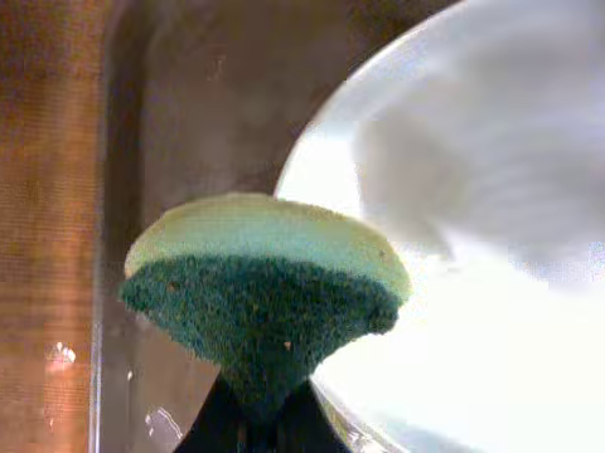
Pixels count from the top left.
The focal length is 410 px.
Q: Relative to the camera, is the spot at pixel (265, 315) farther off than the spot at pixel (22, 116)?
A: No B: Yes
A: A
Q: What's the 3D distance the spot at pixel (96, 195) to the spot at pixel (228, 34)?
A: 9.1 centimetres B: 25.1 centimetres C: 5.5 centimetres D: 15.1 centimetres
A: A
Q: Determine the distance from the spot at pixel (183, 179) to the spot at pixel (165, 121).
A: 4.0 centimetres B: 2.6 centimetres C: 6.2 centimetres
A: B
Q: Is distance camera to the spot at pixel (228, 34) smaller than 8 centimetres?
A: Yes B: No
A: B
